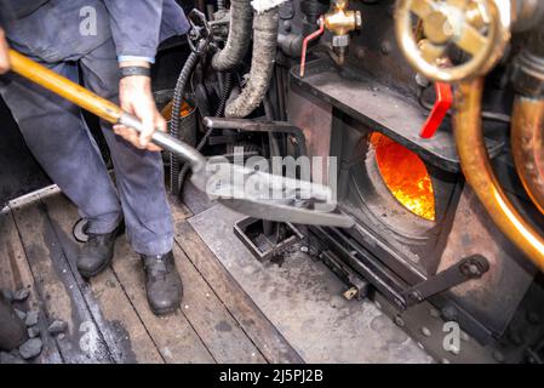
**distance from the yellow shovel handle at (64, 87) to the black work boot at (162, 283)? [meters]**
0.80

**Distance of the black work boot at (162, 283) from the lens? [meters]**
2.21

**the black rubber hose at (178, 108) or the yellow shovel handle at (64, 87) nearer to camera**
yellow shovel handle

**Please report the distance between the lens and the point at (45, 78). [meters]**
1.71

**What's the range from the camera to the point at (424, 91)? [meters]**
1.75

**distance camera the point at (494, 245)
[meters]**
1.76

**How far is the point at (233, 78) from where the picture was taken? [meters]**
2.46

